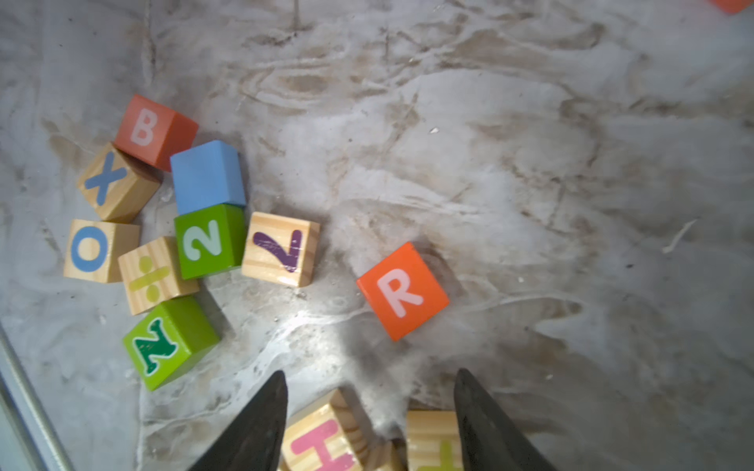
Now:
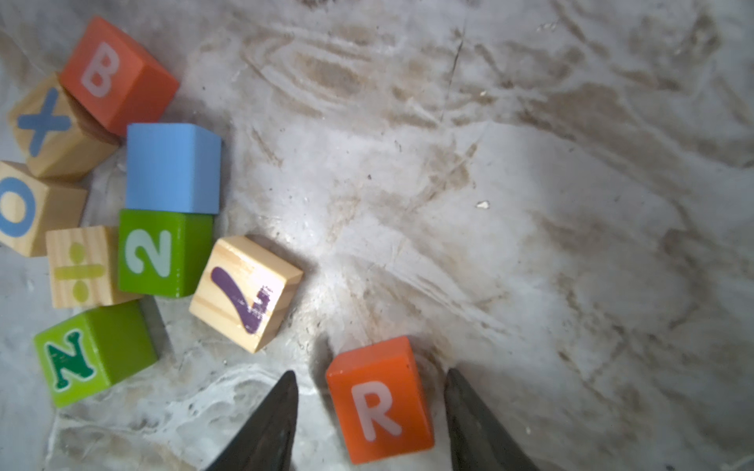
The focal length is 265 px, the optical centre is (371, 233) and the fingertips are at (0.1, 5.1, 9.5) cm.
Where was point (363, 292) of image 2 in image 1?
[368, 223]
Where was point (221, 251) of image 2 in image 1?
[256, 220]
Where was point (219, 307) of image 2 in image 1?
[264, 261]
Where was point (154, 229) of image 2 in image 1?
[203, 222]
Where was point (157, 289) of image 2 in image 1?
[213, 268]
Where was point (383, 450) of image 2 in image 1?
[414, 318]
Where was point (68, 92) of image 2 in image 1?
[121, 151]
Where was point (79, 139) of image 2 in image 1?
[134, 180]
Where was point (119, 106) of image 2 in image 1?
[161, 146]
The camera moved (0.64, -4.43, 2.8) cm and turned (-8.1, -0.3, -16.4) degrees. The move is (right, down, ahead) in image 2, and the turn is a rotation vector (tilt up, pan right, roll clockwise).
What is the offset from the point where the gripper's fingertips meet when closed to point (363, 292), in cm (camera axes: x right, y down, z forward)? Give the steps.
Same point in image 1: (368, 223)
Lens distortion: small
With the camera's turn undone = (368, 223) rotated by (8.1, 0.3, 16.4) degrees = (378, 185)
Parallax in y = 185 - 292 = -107 px
Pixels from centre = 185 - 233 = -48 px
Depth = (focal length × move down - pixels from centre × move ahead) / parallax = (265 × (-4.43) - (-48) × 2.8) / (-107) = (-1173.95 - (-134.4)) / (-107) = -1039.55 / (-107) = 9.7 cm
Right of the camera ≈ -0.3 cm
Down from the camera ≈ 2.0 cm
From the fingertips = (right, down, depth) - fingertips = (-0.3, 2.0, 9.7) - (0.1, 5.1, 9.5) = (-0.4, -3.1, 0.2) cm
Between the fingers? no
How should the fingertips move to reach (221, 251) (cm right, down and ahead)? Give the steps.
Same point in image 1: (256, 220)
Lens distortion: small
With the camera's turn undone = (256, 220) rotated by (8.1, 0.3, 16.4) degrees = (269, 150)
Parallax in y = 150 - 251 = -101 px
Pixels from centre = 150 - 233 = -83 px
Depth = (focal length × move down - pixels from centre × move ahead) / parallax = (265 × (-4.43) - (-83) × 2.8) / (-101) = (-1173.95 - (-232.4)) / (-101) = -941.55 / (-101) = 9.3 cm
Right of the camera = (x - centre x) × depth / focal length = (221 - 371) × 9.3 / 265 = -5.3 cm
Down from the camera = (y - centre y) × depth / focal length = (251 - 233) × 9.3 / 265 = 0.6 cm
From the fingertips = (right, down, depth) - fingertips = (-5.3, 0.6, 9.3) - (0.1, 5.1, 9.5) = (-5.4, -4.5, -0.2) cm
Between the fingers? no
